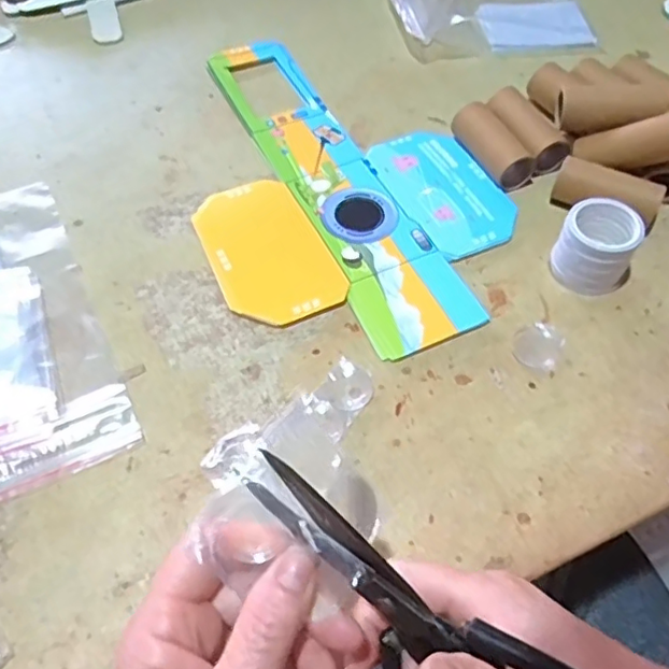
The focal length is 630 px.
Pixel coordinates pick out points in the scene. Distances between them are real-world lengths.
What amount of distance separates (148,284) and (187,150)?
0.459 ft

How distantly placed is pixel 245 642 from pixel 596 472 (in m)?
0.229

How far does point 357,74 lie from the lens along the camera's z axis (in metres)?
0.574

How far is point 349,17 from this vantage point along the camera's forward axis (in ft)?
2.046

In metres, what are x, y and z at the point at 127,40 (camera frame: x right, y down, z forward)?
(-0.197, -0.281, 0.603)

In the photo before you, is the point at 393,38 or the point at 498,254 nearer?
the point at 498,254

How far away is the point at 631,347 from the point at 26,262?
16.20 inches

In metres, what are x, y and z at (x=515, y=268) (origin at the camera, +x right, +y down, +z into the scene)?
(0.127, -0.046, 0.444)

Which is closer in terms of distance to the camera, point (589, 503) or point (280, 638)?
point (280, 638)

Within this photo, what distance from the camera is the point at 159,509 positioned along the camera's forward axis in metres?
0.346

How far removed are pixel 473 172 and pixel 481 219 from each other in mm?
47

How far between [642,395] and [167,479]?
286 millimetres

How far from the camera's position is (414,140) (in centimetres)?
51.0

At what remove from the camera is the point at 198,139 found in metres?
0.519

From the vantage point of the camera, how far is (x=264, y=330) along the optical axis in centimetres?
41.2

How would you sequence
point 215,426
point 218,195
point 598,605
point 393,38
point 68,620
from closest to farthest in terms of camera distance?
point 68,620, point 215,426, point 218,195, point 598,605, point 393,38

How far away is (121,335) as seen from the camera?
410 mm

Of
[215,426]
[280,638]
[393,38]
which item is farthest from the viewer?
[393,38]

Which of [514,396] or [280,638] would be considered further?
[514,396]

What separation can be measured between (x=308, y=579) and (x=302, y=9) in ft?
1.905

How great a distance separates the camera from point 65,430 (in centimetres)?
36.7

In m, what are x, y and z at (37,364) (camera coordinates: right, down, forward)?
(-0.183, 0.018, 0.389)

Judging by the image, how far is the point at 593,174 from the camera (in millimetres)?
457
